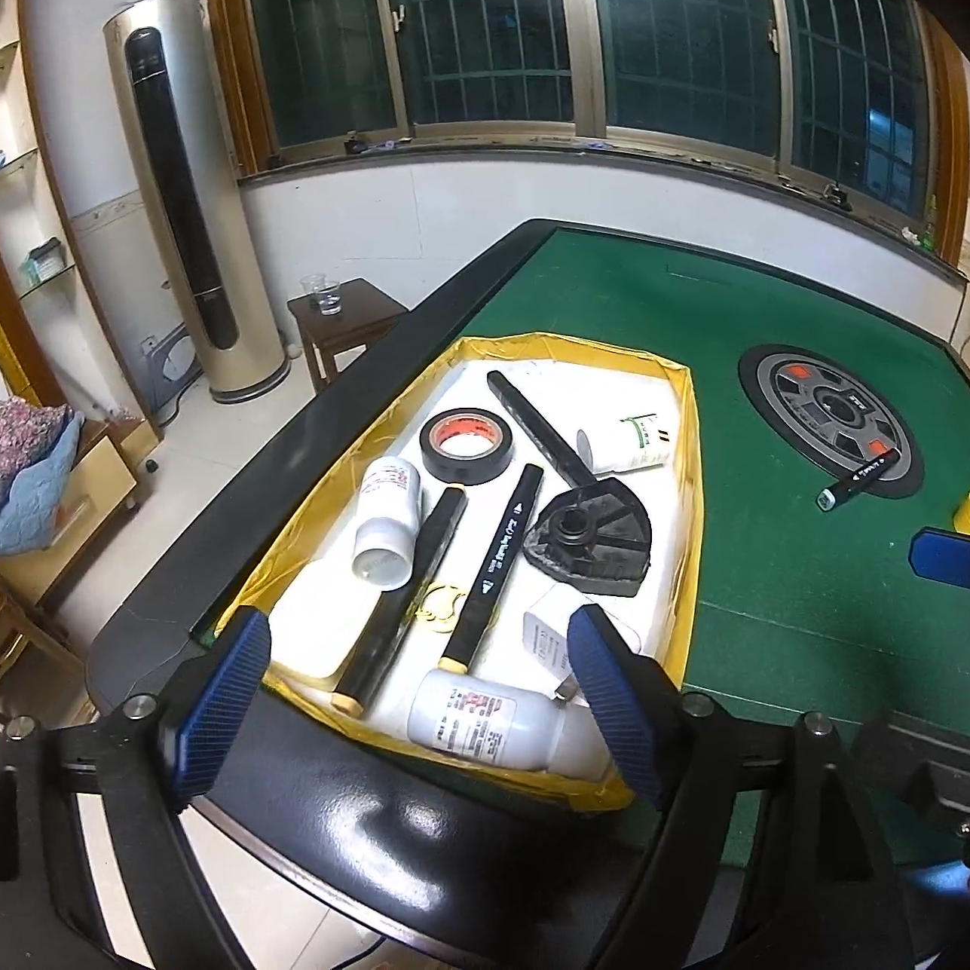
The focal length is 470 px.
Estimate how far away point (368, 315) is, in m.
1.076
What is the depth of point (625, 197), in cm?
100.7
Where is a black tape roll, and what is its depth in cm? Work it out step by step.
Location: (471, 471)
Edges: (420, 446), (511, 446)
Apparent size = 511 - 420 = 91 px
True size ≈ 5.4 cm
Depth = focal length · true size / apparent size = 470 · 5.4 / 91 = 27.9 cm
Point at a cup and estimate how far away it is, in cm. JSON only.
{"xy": [325, 291], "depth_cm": 110.5}
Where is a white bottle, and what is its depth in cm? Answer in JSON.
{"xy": [475, 720], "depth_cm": 14.6}
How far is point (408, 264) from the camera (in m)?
1.459
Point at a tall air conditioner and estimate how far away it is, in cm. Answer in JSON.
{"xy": [207, 199], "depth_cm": 118.9}
